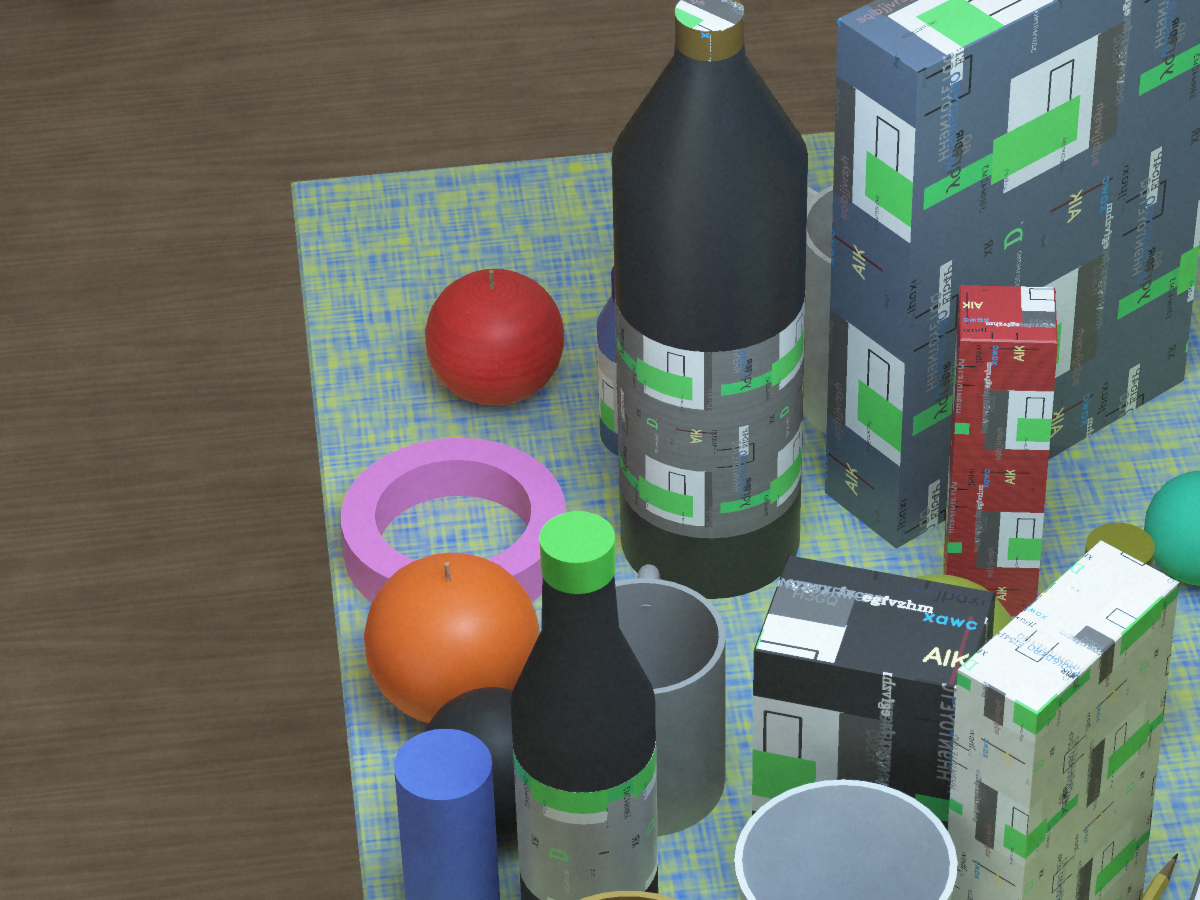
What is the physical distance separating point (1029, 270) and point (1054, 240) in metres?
0.018

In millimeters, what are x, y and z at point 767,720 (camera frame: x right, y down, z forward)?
(70, 113, 1506)

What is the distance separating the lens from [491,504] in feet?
5.883

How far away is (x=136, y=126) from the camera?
3.089 meters

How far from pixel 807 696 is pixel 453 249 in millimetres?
528

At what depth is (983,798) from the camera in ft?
4.794

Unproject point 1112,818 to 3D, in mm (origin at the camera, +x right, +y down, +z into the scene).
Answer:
(215, 155, 1519)

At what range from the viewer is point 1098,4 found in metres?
1.632

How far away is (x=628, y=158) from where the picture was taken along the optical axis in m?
1.602

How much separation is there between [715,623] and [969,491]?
0.152m

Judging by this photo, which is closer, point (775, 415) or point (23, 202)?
point (775, 415)

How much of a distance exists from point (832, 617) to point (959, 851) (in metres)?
0.110

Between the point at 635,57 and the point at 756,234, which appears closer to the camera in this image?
the point at 756,234

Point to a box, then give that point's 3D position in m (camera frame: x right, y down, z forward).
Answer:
[1003, 199], at (0.186, -0.115, 1.665)

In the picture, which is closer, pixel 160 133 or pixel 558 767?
pixel 558 767

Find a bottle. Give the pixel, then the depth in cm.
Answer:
[583, 730], 147.0 cm

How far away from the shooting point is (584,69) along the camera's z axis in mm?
3137

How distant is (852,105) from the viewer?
1.625 metres

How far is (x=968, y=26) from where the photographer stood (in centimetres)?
159.7
